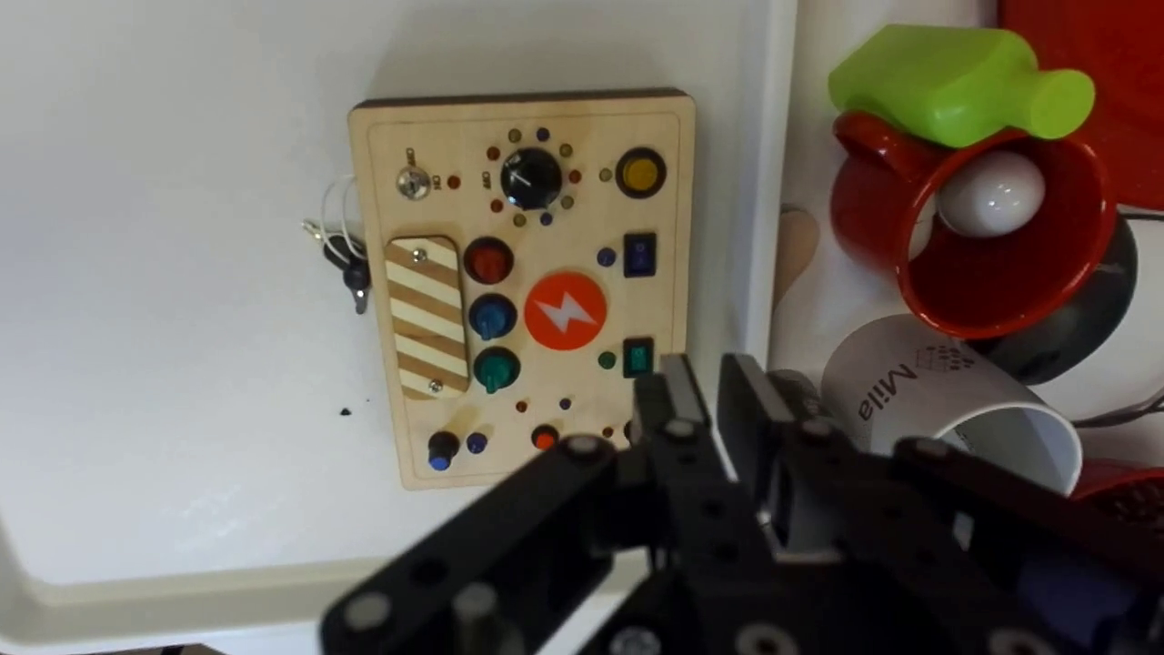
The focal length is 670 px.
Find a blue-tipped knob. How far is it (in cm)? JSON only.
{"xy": [442, 452], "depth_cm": 33.1}
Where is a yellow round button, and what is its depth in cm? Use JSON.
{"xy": [640, 173], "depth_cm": 29.7}
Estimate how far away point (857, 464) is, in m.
0.121
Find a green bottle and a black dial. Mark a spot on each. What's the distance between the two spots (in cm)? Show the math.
Green bottle: pixel (937, 86), depth ≈ 24.7 cm
Black dial: pixel (530, 177), depth ≈ 28.5 cm
Offset across the image ≈ 15.5 cm
Depth offset = 28.5 - 24.7 = 3.8 cm
Total distance = √(offset across the image² + depth offset²) = √(15.5² + 3.8²) = 16.0 cm
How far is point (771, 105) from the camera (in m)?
0.297
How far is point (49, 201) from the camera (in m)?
0.304
